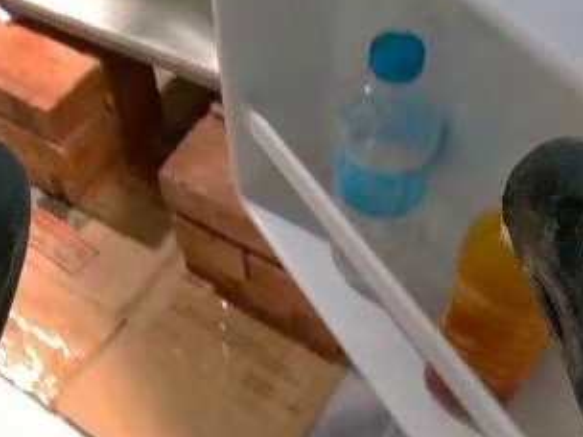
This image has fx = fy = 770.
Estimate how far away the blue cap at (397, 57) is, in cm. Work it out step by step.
Physical size ≈ 2.7 cm
Edge pixels: (369, 57), (424, 57)
Size in the image = 424 - 369 = 55 px
Distance from the camera = focal length × physical size / size in the image = 770 × 2.7 / 55 = 37.8 cm
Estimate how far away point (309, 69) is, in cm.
49.2
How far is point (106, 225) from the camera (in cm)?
95.4
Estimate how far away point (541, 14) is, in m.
0.249
